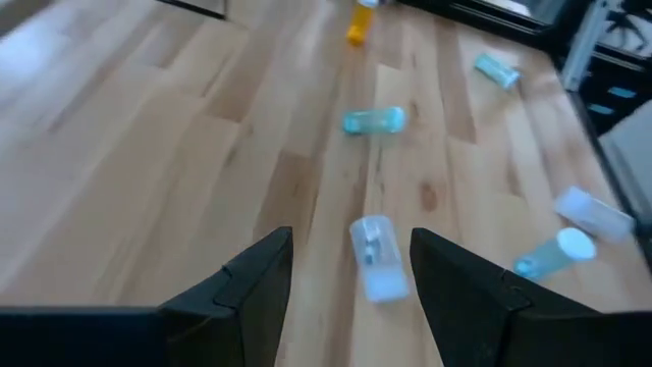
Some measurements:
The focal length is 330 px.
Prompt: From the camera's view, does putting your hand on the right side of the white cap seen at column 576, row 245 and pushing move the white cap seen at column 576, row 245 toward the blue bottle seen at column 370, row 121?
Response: Yes

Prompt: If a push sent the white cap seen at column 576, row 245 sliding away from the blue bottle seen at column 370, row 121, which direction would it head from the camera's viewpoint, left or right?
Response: Right

